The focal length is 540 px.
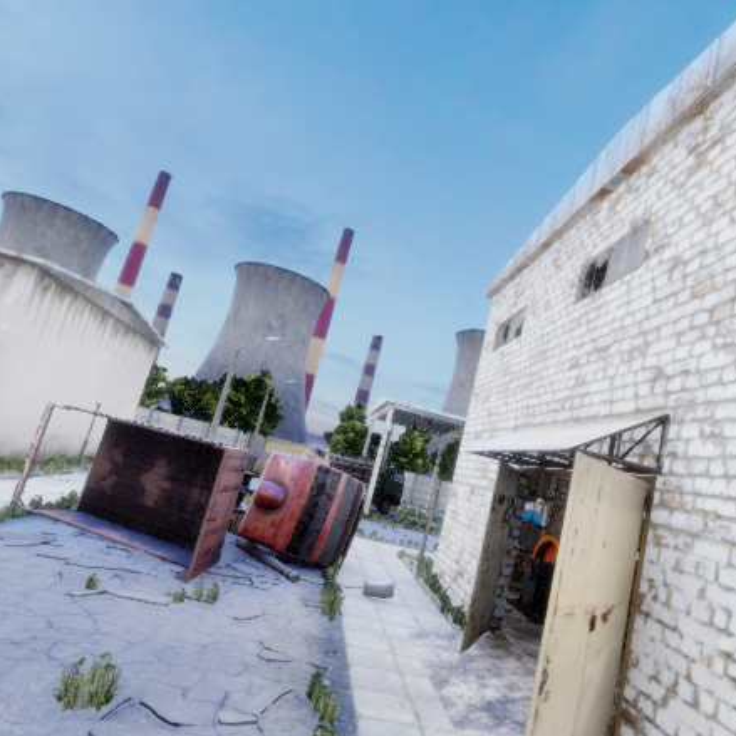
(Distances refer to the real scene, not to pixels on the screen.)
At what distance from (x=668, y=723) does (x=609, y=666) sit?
3.20 ft

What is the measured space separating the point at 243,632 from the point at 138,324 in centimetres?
2722

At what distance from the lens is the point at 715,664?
5.75 metres

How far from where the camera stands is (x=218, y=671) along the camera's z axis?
27.7 ft

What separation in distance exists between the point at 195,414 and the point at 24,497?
40280mm

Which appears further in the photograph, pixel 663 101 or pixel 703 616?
pixel 663 101

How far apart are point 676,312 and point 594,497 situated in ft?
12.7

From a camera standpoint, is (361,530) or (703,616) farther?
(361,530)

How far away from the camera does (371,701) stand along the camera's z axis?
331 inches

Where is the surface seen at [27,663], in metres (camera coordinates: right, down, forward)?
(-4.37, 3.86, 7.49)

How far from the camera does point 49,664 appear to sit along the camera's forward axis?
7.67m

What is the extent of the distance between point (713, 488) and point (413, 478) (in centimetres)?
5803

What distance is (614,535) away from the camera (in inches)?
275

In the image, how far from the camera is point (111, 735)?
618cm

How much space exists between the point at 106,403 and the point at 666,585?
1251 inches

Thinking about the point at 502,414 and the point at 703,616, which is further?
the point at 502,414

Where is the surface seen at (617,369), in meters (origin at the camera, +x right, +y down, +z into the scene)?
(4.78, 0.04, 9.73)

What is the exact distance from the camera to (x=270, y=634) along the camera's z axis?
10497 millimetres

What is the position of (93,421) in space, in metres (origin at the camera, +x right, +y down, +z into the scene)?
(-13.92, 2.80, 29.35)

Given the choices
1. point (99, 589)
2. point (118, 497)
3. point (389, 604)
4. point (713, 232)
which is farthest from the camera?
point (118, 497)

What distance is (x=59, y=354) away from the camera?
1021 inches

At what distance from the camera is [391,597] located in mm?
14866

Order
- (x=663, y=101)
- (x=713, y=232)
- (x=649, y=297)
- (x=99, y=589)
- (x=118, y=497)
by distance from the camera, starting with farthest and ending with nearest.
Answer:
1. (x=118, y=497)
2. (x=99, y=589)
3. (x=663, y=101)
4. (x=649, y=297)
5. (x=713, y=232)
